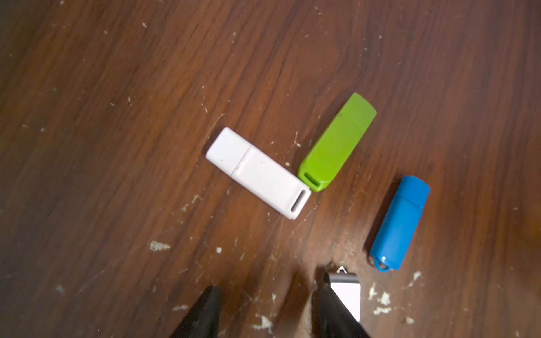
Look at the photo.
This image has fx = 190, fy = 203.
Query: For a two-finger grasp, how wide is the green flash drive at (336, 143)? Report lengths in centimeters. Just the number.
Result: 1.9
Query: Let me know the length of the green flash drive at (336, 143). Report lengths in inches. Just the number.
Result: 2.4
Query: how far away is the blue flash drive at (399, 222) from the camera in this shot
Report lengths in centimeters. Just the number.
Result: 10.9
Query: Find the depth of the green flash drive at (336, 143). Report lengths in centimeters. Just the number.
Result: 10.6
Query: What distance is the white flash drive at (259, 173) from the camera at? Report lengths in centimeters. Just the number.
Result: 9.8
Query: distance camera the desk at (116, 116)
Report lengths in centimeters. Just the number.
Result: 9.8
